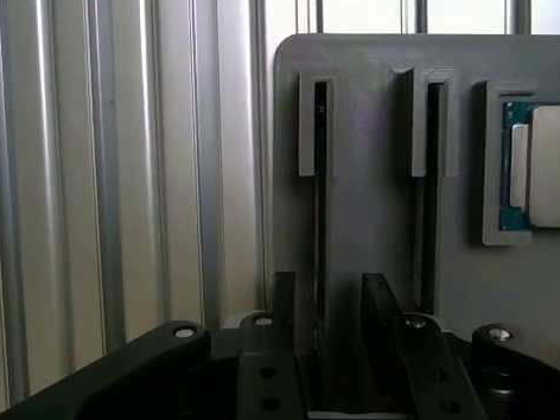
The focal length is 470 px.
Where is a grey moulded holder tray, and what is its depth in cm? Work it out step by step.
Location: (388, 121)
Endpoints: (470, 36), (470, 331)
Span in pixels = 331 - 36 = 295 px
Actual span ≈ 11.1 cm
Distance from the camera = focal length × actual span / span in pixels = 470 × 11.1 / 295 = 17.7 cm
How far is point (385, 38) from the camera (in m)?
0.171
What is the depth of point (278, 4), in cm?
18.0
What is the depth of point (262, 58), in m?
0.181
